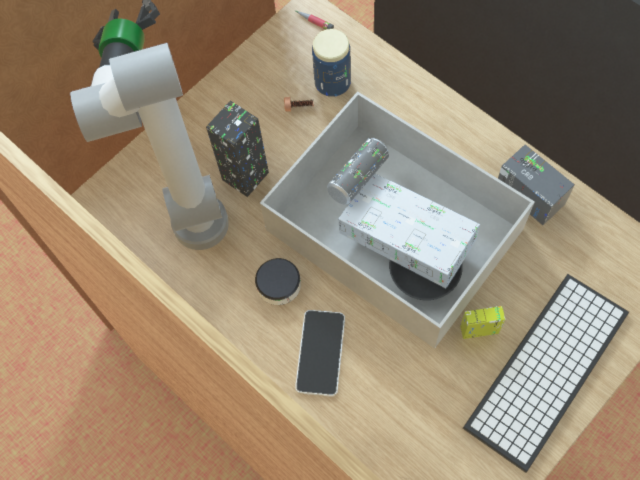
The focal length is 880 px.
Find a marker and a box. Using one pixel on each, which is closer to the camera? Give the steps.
Marker: at (316, 20), depth: about 189.7 cm
Box: at (537, 183), depth: about 164.0 cm
Compare the depths: 164.0 < 189.7
Answer: box
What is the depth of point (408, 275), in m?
1.658
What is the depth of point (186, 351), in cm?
127.0
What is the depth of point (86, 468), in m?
2.475
